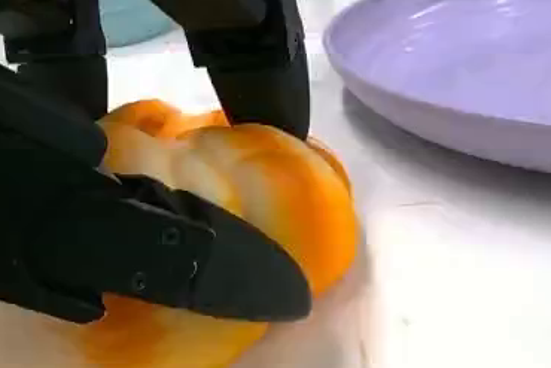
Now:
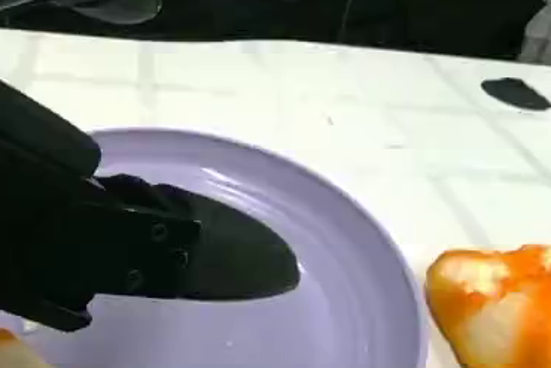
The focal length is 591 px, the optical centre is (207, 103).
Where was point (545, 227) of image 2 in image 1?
out of view
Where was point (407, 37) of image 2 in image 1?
out of view
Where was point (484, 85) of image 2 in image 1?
out of view
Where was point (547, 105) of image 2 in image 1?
out of view
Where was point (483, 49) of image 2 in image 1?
out of view
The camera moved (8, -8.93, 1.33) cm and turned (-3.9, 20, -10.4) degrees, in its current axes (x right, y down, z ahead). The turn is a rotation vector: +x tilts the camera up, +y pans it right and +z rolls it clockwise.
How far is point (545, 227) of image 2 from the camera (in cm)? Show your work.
Same point in image 1: out of view, so can't triangulate
Depth ≈ 33.5 cm
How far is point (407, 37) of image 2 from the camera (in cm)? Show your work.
Same point in image 1: out of view, so can't triangulate
Depth ≈ 82.6 cm
